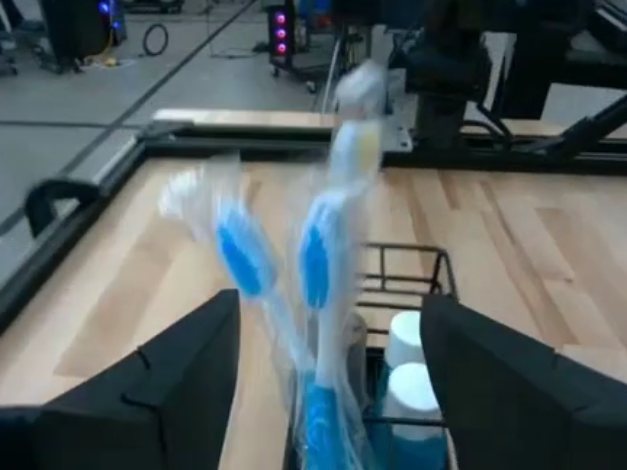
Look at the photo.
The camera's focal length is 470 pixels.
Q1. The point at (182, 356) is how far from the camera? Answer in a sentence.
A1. From the lens, the point at (182, 356) is about 7.2 centimetres away.

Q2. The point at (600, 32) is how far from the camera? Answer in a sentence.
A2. From the lens, the point at (600, 32) is about 84.5 centimetres away.

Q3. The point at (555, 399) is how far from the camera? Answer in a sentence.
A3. From the lens, the point at (555, 399) is about 6.3 centimetres away.

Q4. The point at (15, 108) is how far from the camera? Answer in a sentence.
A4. From the lens, the point at (15, 108) is about 288.8 centimetres away.

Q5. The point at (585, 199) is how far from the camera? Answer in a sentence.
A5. From the lens, the point at (585, 199) is about 52.6 centimetres away.

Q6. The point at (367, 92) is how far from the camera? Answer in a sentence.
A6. From the lens, the point at (367, 92) is about 17.1 centimetres away.

